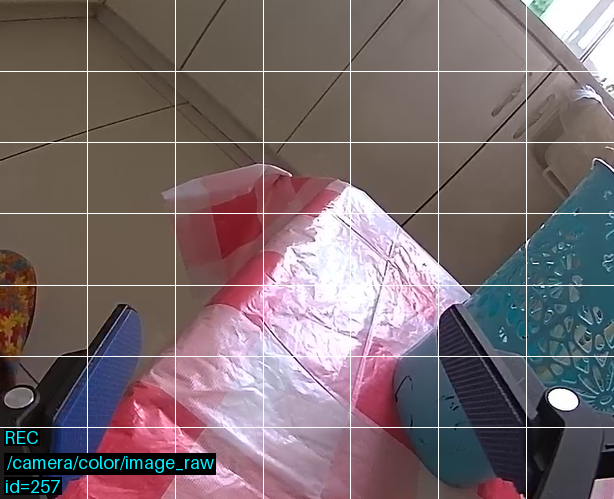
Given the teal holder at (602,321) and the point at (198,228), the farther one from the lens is the point at (198,228).
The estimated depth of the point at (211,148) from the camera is 1076 mm.
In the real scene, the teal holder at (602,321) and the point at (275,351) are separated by 141 mm, point to point.
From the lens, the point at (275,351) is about 188 mm away.
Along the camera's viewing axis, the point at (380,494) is 171 mm out.
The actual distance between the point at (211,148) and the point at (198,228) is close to 754 mm.
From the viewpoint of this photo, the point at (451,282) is 370 mm away.
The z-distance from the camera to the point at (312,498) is 149 mm.
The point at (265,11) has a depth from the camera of 953 mm.
